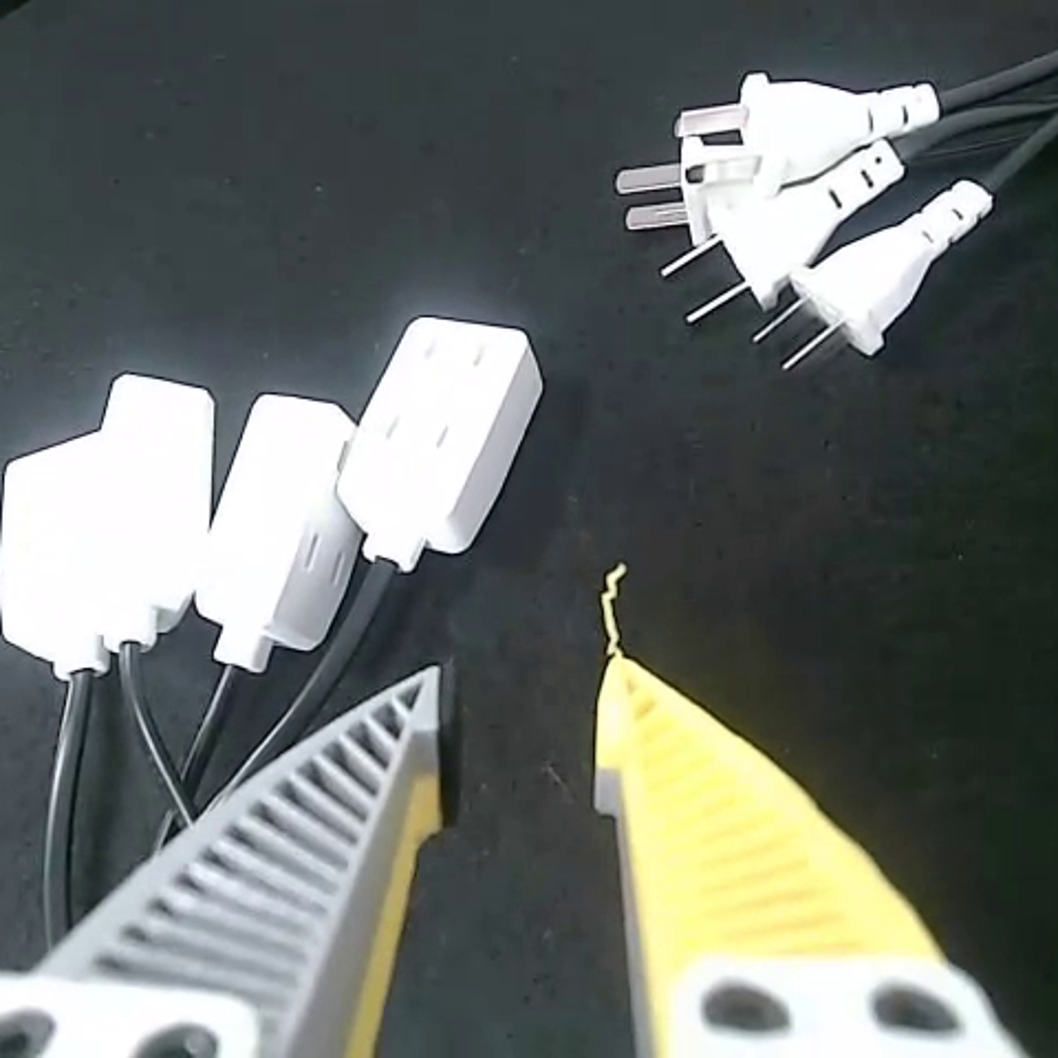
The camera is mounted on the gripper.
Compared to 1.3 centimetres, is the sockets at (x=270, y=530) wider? yes
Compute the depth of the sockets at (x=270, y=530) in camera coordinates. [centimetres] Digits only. 20.4
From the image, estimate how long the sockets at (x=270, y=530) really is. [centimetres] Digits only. 5.8
